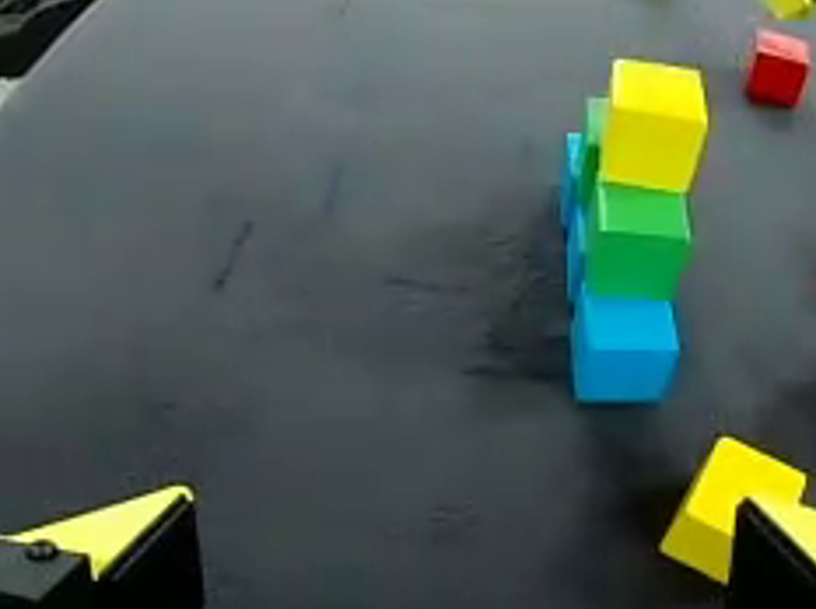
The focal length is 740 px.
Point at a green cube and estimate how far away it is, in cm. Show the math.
Pixel: (642, 225)
Opposite edges: (639, 190), (639, 299)
Size in pixels = 299 - 190 = 109 px
Actual size ≈ 3.6 cm
Distance = focal length * actual size / size in pixels = 740 * 3.6 / 109 = 24.4 cm
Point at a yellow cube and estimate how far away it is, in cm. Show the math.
Pixel: (656, 103)
Opposite edges: (606, 120), (707, 133)
Size in pixels = sqrt((707 - 606)^2 + (133 - 120)^2) = 102 px
Actual size ≈ 3.2 cm
Distance = focal length * actual size / size in pixels = 740 * 3.2 / 102 = 23.2 cm
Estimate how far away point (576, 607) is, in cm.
19.7
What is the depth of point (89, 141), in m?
0.344
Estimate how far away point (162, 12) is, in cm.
44.3
